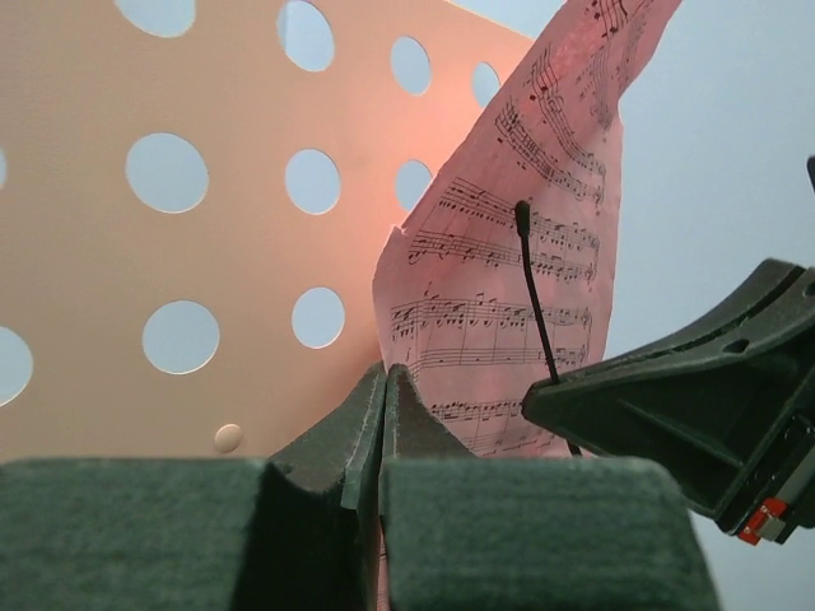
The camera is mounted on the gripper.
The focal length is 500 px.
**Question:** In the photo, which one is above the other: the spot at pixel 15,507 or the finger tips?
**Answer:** the finger tips

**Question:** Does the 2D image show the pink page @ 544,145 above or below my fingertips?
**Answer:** above

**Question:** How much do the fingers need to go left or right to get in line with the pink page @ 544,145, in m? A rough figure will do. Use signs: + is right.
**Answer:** +0.05

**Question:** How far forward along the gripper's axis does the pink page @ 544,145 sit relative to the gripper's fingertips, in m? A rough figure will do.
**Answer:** 0.08

